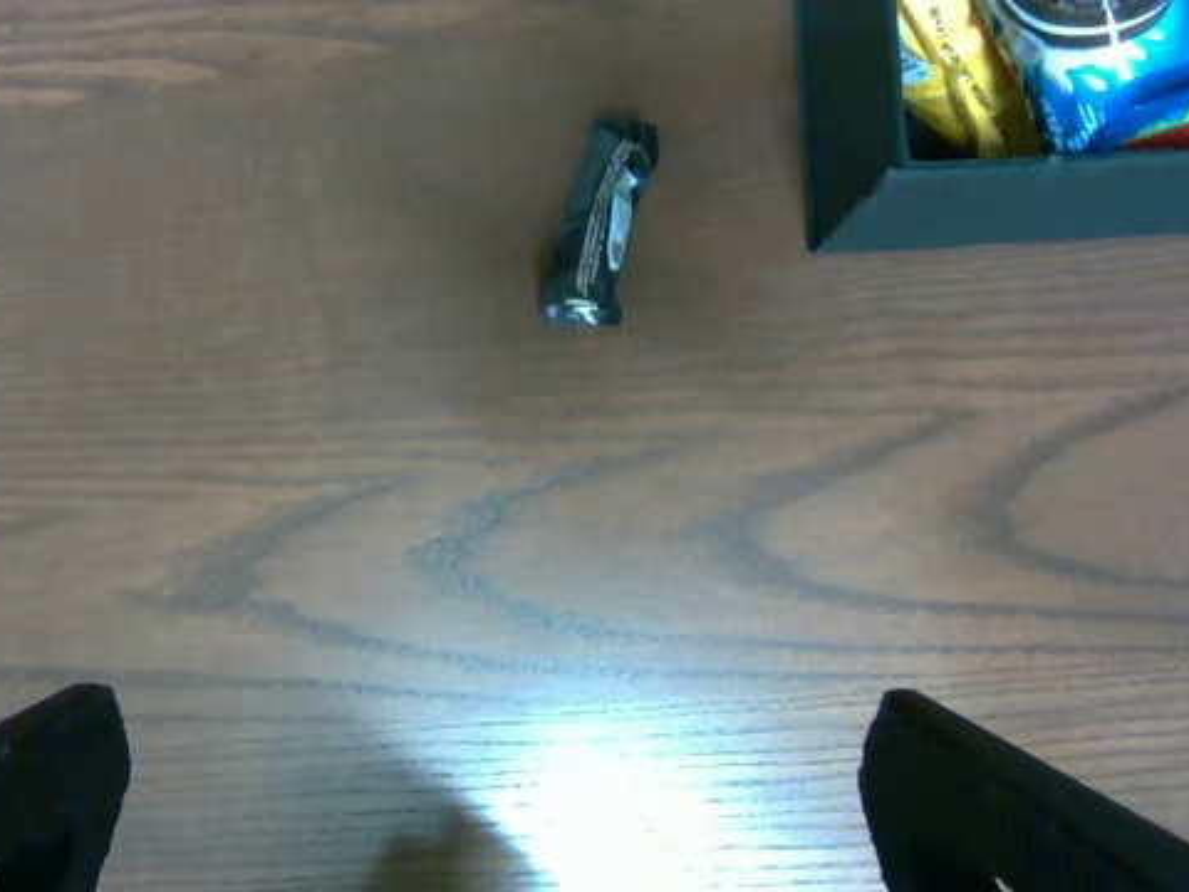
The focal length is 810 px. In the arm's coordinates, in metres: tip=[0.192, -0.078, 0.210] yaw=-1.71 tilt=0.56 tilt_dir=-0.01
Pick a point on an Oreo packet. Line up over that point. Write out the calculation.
Oreo packet: at (1128, 73)
Going straight down, the gripper lands at: (528, 588)
Offset right in the picture: about 0.180 m
Offset up in the picture: about 0.159 m
Picture right, in the arm's axes = (cos(yaw), sin(yaw)) = (cos(-1.71), sin(-1.71)) = (-0.139, -0.990)
Picture up, in the arm's axes = (-sin(yaw), cos(yaw)) = (0.990, -0.139)
Move = offset right * picture right + offset up * picture up = 0.180 * (-0.139, -0.990) + 0.159 * (0.990, -0.139) = (0.132, -0.200) m
Target = tip + move = (0.192, -0.078) + (0.132, -0.200) = (0.324, -0.278) m
Distance to move = sqrt(0.132^2 + (-0.200)^2) = 0.240 m
Already lined up (within 0.02 m)? 0.240 >= 0.02, so no
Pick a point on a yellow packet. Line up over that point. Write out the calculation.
Yellow packet: at (962, 90)
Going straight down, the gripper lands at: (528, 588)
Offset right in the picture: about 0.147 m
Offset up in the picture: about 0.170 m
Picture right, in the arm's axes = (cos(yaw), sin(yaw)) = (cos(-1.71), sin(-1.71)) = (-0.139, -0.990)
Picture up, in the arm's axes = (-sin(yaw), cos(yaw)) = (0.990, -0.139)
Move = offset right * picture right + offset up * picture up = 0.147 * (-0.139, -0.990) + 0.170 * (0.990, -0.139) = (0.148, -0.169) m
Target = tip + move = (0.192, -0.078) + (0.148, -0.169) = (0.340, -0.247) m
Distance to move = sqrt(0.148^2 + (-0.169)^2) = 0.225 m
Already lined up (within 0.02 m)? 0.225 >= 0.02, so no
